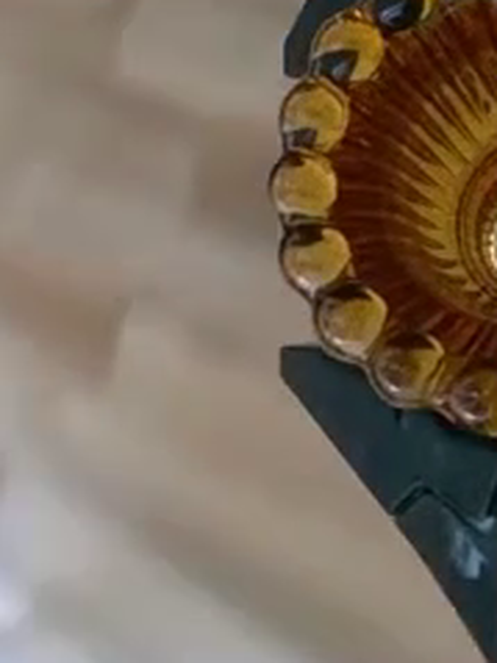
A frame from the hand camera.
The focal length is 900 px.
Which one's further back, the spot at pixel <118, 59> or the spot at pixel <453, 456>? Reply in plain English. The spot at pixel <118, 59>, it's more distant.
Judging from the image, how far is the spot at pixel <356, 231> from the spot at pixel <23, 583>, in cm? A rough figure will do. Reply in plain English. Around 38 centimetres, point to point.
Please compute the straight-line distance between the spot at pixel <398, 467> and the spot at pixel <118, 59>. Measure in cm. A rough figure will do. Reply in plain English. About 31 centimetres apart.
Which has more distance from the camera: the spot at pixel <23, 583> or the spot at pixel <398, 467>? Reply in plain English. It would be the spot at pixel <23, 583>.
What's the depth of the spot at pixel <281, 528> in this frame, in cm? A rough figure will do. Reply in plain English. 34 centimetres from the camera.
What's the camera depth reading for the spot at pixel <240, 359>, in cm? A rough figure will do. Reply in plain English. Maybe 34 centimetres.
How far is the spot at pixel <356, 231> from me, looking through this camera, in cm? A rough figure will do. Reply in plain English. 8 centimetres or so.
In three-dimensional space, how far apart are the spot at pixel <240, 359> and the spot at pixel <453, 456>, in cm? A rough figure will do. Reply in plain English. Just about 27 centimetres.
